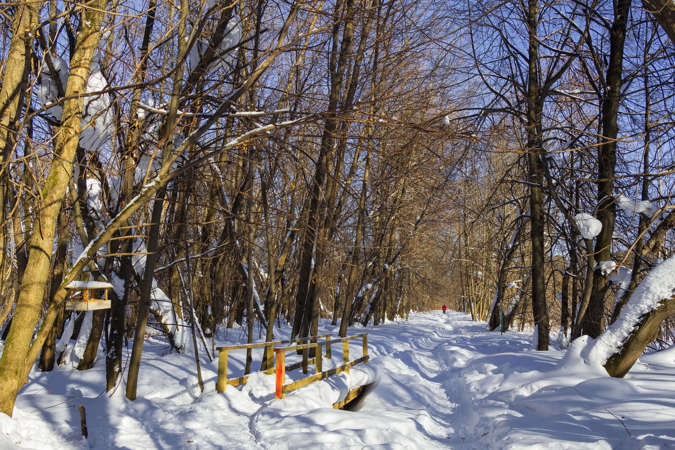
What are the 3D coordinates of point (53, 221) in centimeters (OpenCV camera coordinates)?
(-235, -3, 408)

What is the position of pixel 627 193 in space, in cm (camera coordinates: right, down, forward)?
(561, -60, 953)

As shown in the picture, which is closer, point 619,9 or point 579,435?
point 579,435

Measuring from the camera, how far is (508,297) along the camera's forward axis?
25.1 m

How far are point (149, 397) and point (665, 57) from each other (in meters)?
9.09

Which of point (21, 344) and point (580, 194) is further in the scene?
point (580, 194)

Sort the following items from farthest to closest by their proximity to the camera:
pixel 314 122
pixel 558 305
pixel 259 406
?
1. pixel 558 305
2. pixel 259 406
3. pixel 314 122

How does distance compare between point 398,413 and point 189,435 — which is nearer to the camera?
point 189,435

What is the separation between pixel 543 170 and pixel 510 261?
1128cm

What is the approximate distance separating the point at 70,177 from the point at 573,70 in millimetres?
9982

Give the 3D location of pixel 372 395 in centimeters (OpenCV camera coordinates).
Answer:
(58, 284, 820)

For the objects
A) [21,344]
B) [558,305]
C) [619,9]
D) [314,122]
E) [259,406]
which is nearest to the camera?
[21,344]

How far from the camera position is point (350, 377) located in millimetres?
8250

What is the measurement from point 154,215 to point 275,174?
12.5 ft

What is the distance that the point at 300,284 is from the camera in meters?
10.5

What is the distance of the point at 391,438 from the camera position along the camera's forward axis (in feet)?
15.7

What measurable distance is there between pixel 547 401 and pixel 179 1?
6.61 metres

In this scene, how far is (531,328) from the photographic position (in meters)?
31.9

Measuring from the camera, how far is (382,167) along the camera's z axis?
12.8m

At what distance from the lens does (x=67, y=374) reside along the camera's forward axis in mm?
7191

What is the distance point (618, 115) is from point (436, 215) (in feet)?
27.6

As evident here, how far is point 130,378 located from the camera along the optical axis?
20.1 feet

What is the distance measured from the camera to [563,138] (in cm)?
993
